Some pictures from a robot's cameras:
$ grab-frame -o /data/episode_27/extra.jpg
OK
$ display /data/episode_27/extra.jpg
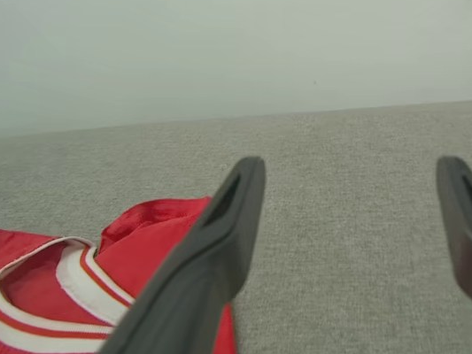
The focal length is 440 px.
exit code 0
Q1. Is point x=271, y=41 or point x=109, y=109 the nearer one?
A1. point x=271, y=41

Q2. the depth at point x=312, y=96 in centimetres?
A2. 62.8cm

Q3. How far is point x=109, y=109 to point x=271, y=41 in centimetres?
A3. 28.6cm

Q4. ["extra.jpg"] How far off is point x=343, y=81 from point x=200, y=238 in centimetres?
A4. 55.8cm

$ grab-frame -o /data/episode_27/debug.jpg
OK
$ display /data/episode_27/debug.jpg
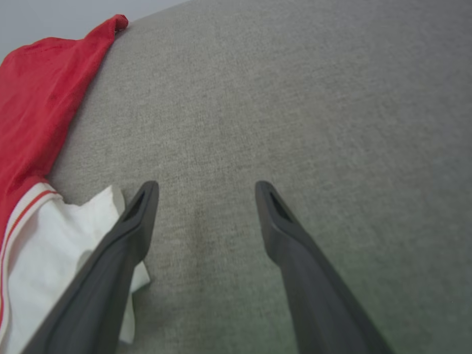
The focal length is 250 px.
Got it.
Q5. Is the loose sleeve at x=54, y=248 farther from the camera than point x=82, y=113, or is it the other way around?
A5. point x=82, y=113

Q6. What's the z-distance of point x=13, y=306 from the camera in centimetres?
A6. 10.4cm

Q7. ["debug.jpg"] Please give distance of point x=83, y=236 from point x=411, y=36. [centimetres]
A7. 24.9cm

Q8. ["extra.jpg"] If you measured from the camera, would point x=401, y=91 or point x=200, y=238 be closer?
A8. point x=200, y=238

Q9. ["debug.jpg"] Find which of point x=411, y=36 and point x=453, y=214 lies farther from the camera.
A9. point x=411, y=36

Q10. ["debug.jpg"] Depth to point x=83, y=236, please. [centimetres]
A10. 11.4cm

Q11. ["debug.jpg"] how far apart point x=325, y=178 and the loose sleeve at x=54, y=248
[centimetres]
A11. 14.3cm

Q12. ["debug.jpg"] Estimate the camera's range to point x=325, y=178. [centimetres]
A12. 13.3cm

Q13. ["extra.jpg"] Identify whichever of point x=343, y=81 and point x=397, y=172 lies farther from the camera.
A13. point x=343, y=81

